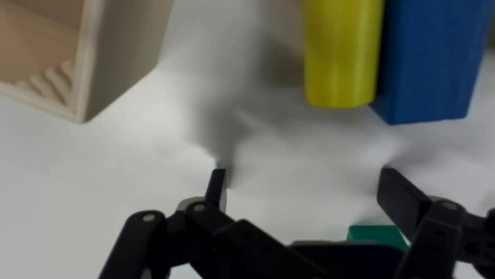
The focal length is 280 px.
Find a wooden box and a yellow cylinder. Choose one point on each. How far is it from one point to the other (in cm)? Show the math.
Wooden box: at (81, 45), depth ~ 6.9 cm
Yellow cylinder: at (342, 21), depth ~ 9.4 cm
Gap across the image ~ 7.4 cm
Depth gap = 9.4 - 6.9 = 2.5 cm
Total distance = sqrt(gap across the image**2 + depth gap**2) = sqrt(7.4**2 + 2.5**2) = 7.8 cm
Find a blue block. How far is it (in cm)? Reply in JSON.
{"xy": [435, 30], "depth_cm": 9.2}
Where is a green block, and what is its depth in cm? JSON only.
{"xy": [384, 235], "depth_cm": 16.8}
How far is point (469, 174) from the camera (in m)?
0.155
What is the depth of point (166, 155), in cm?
15.6
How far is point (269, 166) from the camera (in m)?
0.157
